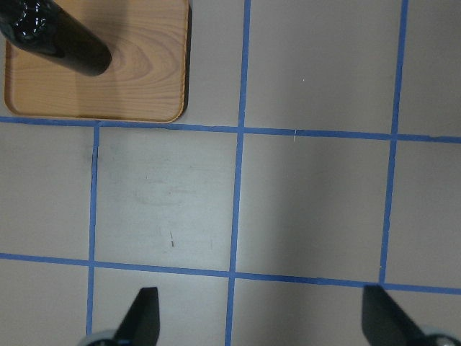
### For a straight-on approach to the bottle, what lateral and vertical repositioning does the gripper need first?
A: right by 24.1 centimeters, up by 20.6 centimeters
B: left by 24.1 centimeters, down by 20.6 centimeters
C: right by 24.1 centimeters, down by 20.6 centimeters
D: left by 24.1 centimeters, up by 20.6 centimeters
D

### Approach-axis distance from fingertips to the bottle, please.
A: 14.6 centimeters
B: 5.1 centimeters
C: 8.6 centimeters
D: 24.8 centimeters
D

